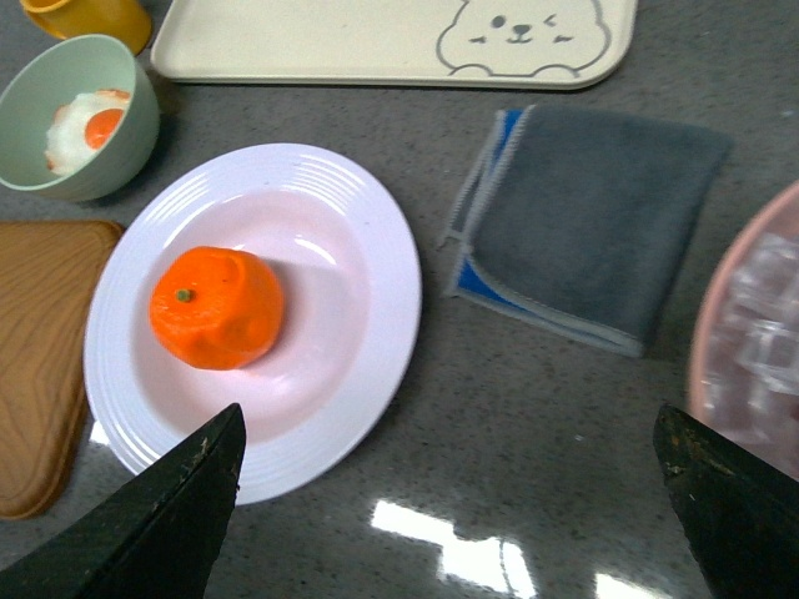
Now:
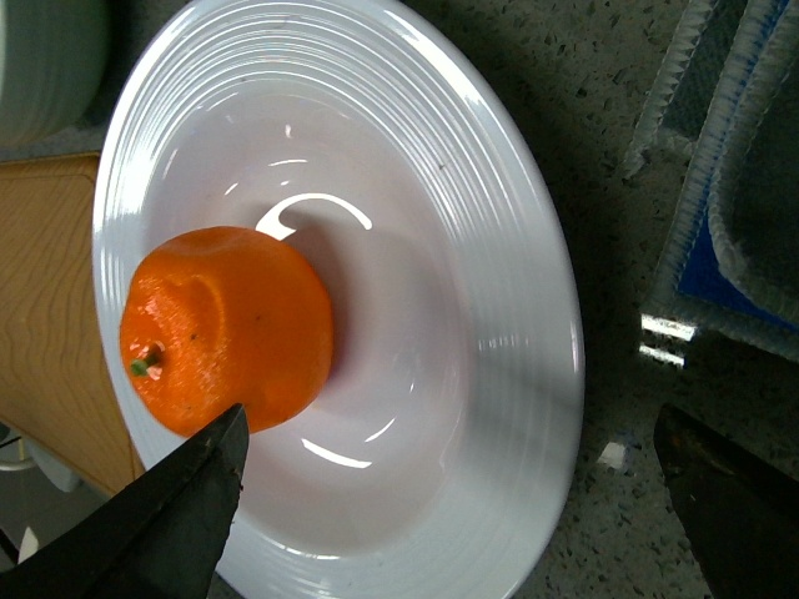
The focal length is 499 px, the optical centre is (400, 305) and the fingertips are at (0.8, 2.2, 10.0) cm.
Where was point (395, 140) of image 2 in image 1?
[343, 215]
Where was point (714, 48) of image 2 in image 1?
[468, 200]
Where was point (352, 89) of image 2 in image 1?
[326, 195]
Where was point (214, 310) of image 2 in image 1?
[238, 271]
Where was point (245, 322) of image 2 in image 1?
[252, 284]
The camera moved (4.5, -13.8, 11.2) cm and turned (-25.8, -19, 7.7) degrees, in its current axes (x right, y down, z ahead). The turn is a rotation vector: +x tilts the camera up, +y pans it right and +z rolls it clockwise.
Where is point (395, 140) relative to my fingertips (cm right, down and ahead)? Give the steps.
Same point in image 1: (343, 215)
Lens distortion: small
Corrected for the turn = (343, 215) rotated by (25.8, 19, -7.7) degrees = (486, -64)
Shift in y = -64 − 140 = -204 px
Pixels from centre = -64 − 305 = -369 px
Depth = (focal length × move down − pixels from centre × move ahead) / shift = (499 × (-13.8) − (-369) × 11.2) / (-204) = (-6886.2 − (-4132.8)) / (-204) = -2753.4 / (-204) = 13.5 cm
Right of the camera = (x − centre x) × depth / focal length = (395 − 400) × 13.5 / 499 = -0.1 cm
Down from the camera = (y − centre y) × depth / focal length = (140 − 305) × 13.5 / 499 = -4.5 cm
Offset = (right, down, depth) − fingertips = (-0.1, -4.5, 13.5) − (0.8, 2.2, 10.0) = (-0.9, -6.7, 3.5) cm
Would the fingertips close on that exact spot? no
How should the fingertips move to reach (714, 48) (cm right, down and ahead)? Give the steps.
Same point in image 1: (468, 200)
Lens distortion: small
Corrected for the turn = (468, 200) rotated by (25.8, 19, -7.7) degrees = (658, -143)
Shift in y = -143 − 48 = -191 px
Pixels from centre = -143 − 305 = -448 px
Depth = (focal length × move down − pixels from centre × move ahead) / shift = (499 × (-13.8) − (-448) × 11.2) / (-191) = (-6886.2 − (-5017.6)) / (-191) = -1868.6 / (-191) = 9.8 cm
Right of the camera ≈ 6.3 cm
Down from the camera ≈ -5.1 cm
Offset = (right, down, depth) − fingertips = (6.3, -5.1, 9.8) − (0.8, 2.2, 10.0) = (5.5, -7.3, -0.2) cm
Would the fingertips close on that exact spot? no
